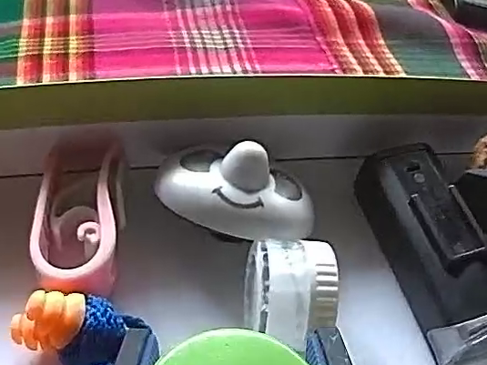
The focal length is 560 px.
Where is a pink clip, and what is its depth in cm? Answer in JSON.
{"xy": [76, 213], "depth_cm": 14.1}
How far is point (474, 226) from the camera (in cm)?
14.5
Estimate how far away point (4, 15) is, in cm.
22.2
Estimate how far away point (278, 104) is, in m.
0.16
